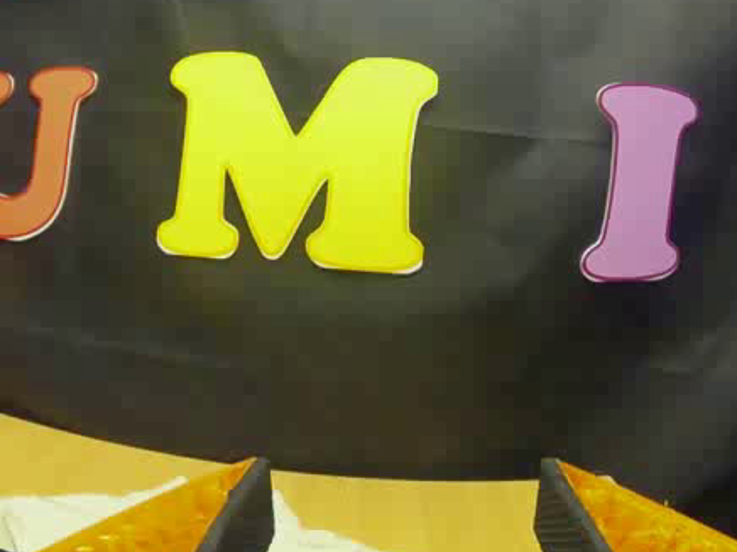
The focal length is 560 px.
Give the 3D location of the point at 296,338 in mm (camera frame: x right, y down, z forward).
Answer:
(-102, 100, 752)

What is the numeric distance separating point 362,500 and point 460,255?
0.415 meters

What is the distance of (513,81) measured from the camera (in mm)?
687

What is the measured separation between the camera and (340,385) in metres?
0.764

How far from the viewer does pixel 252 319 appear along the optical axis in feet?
2.453

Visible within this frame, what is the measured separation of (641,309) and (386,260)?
1.269 feet

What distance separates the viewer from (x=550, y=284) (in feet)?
2.376

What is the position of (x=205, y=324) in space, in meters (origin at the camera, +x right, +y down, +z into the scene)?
(-0.235, 0.081, 0.749)

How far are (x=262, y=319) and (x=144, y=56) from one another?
477 millimetres

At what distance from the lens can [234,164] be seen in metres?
0.716

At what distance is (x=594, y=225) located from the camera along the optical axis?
2.309 ft

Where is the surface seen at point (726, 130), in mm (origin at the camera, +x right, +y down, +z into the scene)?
(537, -245, 656)

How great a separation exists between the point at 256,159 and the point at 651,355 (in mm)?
670

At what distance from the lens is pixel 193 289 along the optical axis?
2.432 ft

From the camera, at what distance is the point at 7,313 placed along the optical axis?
752 mm

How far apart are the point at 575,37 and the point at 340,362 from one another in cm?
63.6

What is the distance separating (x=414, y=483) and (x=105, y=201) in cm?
65.8

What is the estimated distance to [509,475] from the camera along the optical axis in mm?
792
